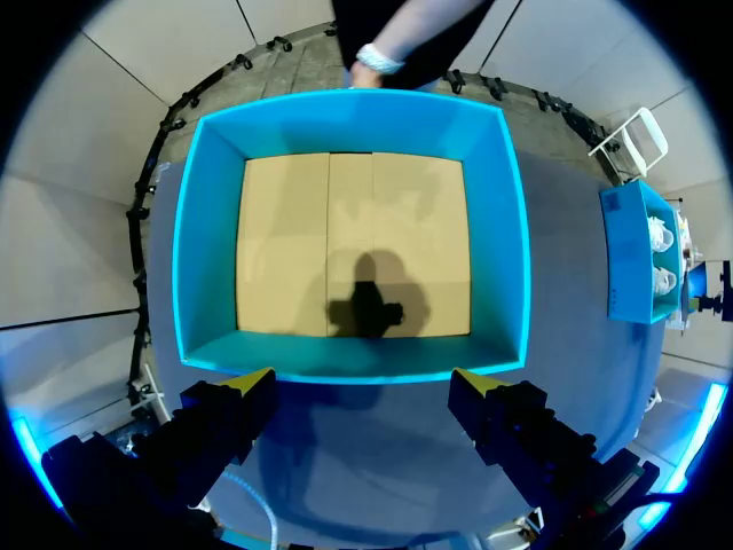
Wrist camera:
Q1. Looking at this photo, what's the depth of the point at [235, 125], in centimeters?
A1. 23.3 cm.

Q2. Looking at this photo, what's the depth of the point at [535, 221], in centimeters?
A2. 34.5 cm.

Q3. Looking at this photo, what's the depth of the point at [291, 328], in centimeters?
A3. 33.7 cm.

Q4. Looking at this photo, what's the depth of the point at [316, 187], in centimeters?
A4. 33.7 cm.

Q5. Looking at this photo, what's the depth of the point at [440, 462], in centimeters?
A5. 34.4 cm.

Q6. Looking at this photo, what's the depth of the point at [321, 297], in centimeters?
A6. 33.8 cm.

